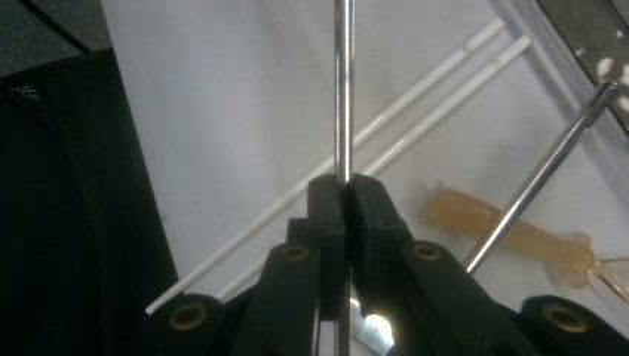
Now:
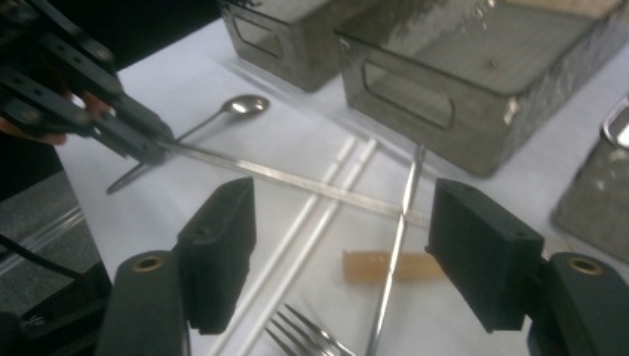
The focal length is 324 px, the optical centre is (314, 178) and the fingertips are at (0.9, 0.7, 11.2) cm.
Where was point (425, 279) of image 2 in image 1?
[523, 255]
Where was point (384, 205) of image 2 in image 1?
[503, 137]
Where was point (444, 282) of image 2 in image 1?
[535, 264]
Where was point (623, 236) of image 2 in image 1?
out of view
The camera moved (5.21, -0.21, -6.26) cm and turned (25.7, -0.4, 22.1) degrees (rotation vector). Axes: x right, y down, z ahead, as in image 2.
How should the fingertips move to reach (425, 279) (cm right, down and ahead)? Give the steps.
Same point in image 1: (523, 255)
Lens distortion: small
With the camera's turn undone = (523, 255) rotated by (-25.7, 0.4, -22.1) degrees = (609, 324)
Shift in x = 609 - 425 = 184 px
Pixels from centre = 609 - 314 = 295 px
Depth = (focal length * move right - pixels from centre * move ahead) / shift = (324 * 5.21 - 295 * (-6.26)) / 184 = (1688.04 - (-1846.7)) / 184 = 3534.74 / 184 = 19.2 cm
Right of the camera = (x - centre x) * depth / focal length = (425 - 314) * 19.2 / 324 = 6.6 cm
Down from the camera = (y - centre y) * depth / focal length = (279 - 178) * 19.2 / 324 = 6.0 cm
From the fingertips = (right, down, depth) - fingertips = (6.6, 6.0, 19.2) - (0.9, 0.7, 11.2) = (5.7, 5.3, 8.0) cm
Would closing now pinch that exact spot? no
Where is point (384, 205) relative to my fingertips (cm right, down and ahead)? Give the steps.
Same point in image 1: (503, 137)
Lens distortion: small
With the camera's turn undone = (503, 137) rotated by (-25.7, 0.4, -22.1) degrees = (504, 211)
Shift in x = 504 - 384 = 120 px
Pixels from centre = 504 - 314 = 190 px
Depth = (focal length * move right - pixels from centre * move ahead) / shift = (324 * 5.21 - 190 * (-6.26)) / 120 = (1688.04 - (-1189.4)) / 120 = 2877.44 / 120 = 24.0 cm
Right of the camera = (x - centre x) * depth / focal length = (384 - 314) * 24.0 / 324 = 5.2 cm
Down from the camera = (y - centre y) * depth / focal length = (205 - 178) * 24.0 / 324 = 2.0 cm
From the fingertips = (right, down, depth) - fingertips = (5.2, 2.0, 24.0) - (0.9, 0.7, 11.2) = (4.3, 1.3, 12.8) cm
Would closing now pinch that exact spot? no
